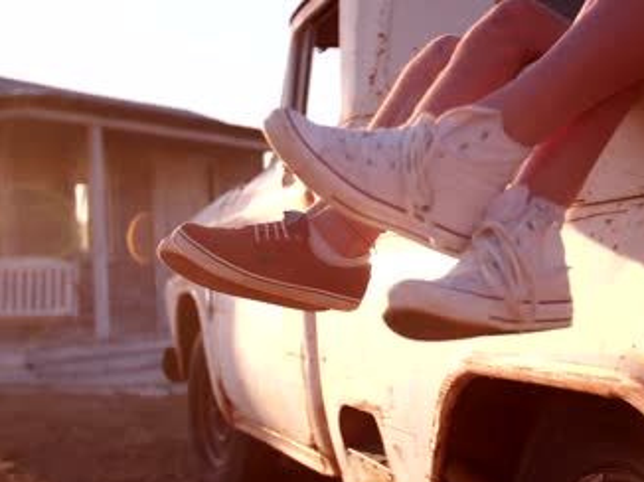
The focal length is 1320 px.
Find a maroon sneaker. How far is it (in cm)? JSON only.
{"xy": [265, 265], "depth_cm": 159.4}
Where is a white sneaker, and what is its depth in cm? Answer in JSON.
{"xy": [405, 170], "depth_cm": 141.7}
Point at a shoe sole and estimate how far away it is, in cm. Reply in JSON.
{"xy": [350, 190], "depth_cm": 141.6}
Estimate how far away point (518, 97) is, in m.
1.399
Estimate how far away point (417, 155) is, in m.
1.417
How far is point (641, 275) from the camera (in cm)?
139.8
